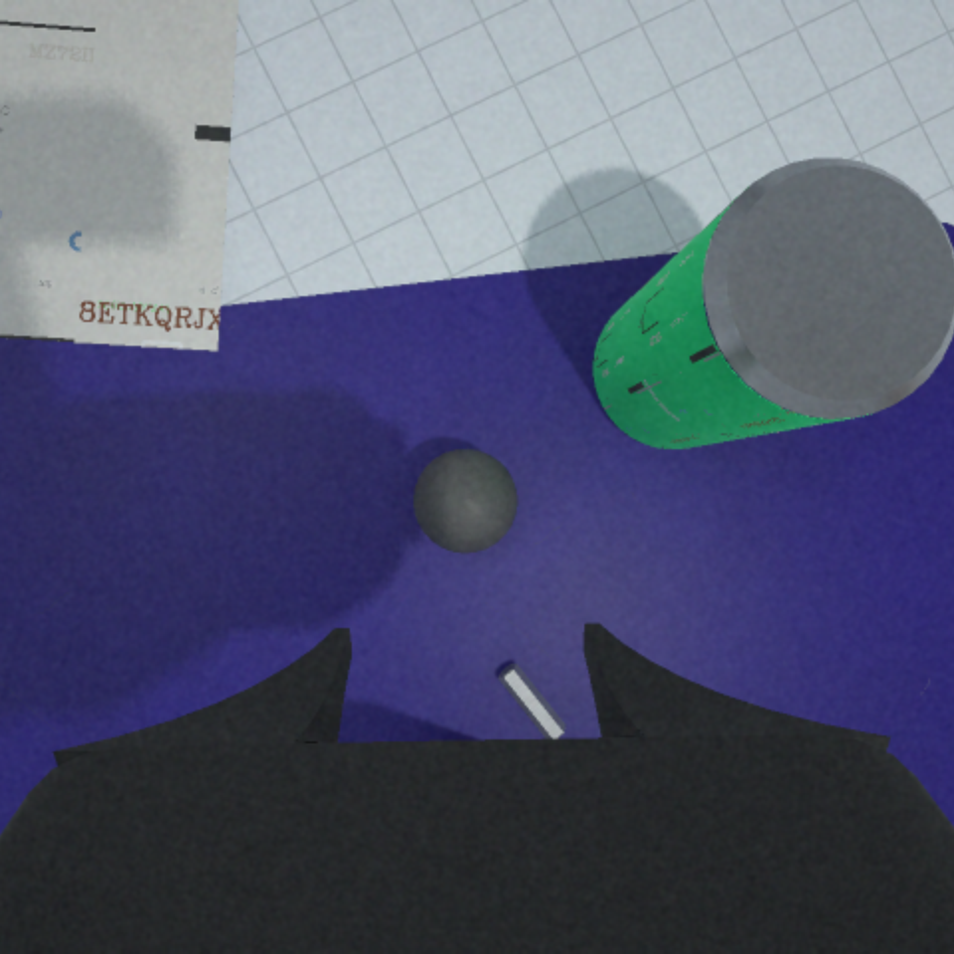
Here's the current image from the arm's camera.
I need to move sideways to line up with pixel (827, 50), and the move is 15.7 cm right.
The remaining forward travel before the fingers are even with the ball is 11.5 cm.
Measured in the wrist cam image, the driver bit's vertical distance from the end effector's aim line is 11.5 cm down.
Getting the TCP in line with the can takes 7.8 cm right and 4.8 cm up.
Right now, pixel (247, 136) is 24.8 cm from the gripper tips.
